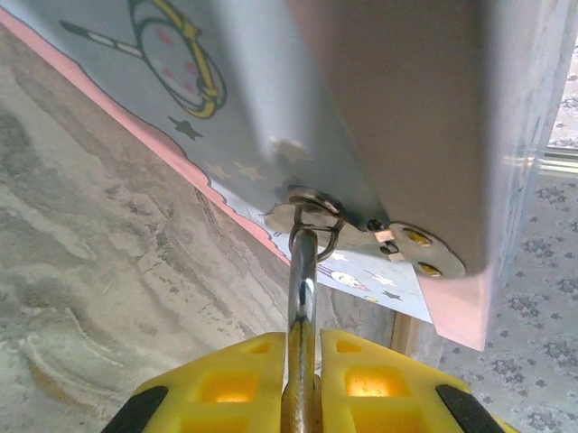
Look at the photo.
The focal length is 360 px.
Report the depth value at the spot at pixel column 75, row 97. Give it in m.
It's about 0.070 metres away.
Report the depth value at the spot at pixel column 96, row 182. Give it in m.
It's about 0.077 metres away.
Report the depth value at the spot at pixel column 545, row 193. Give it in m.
It's about 0.697 metres away.
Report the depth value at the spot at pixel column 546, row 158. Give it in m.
It's about 0.705 metres away.
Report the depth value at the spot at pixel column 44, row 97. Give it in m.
It's about 0.066 metres away.
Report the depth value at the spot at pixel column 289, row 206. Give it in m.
It's about 0.075 metres away.
